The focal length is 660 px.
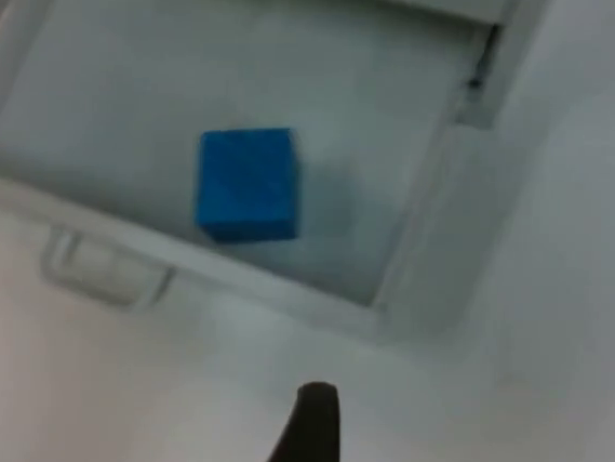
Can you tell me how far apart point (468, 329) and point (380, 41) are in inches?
7.62

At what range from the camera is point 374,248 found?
390 mm

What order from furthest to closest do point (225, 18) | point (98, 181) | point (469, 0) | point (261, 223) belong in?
point (225, 18) → point (98, 181) → point (261, 223) → point (469, 0)

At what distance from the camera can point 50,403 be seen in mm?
372

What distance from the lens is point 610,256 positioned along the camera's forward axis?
37.8 cm

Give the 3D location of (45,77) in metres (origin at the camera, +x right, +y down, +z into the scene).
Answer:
(-0.176, -0.103, 0.451)

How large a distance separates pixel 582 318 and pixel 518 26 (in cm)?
16.1

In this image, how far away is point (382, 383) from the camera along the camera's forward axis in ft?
1.190

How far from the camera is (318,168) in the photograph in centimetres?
41.1

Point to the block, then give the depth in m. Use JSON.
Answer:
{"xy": [248, 183], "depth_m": 0.349}

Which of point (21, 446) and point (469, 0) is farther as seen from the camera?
point (21, 446)

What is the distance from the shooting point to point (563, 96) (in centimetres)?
41.5

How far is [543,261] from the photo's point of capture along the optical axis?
1.248ft

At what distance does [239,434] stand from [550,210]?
22.1 cm

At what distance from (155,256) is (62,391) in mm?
93

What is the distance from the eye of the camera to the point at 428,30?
43.0 cm

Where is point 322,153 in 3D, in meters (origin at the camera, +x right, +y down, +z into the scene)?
(0.009, -0.049, 0.415)

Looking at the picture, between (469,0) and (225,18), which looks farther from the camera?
(225,18)
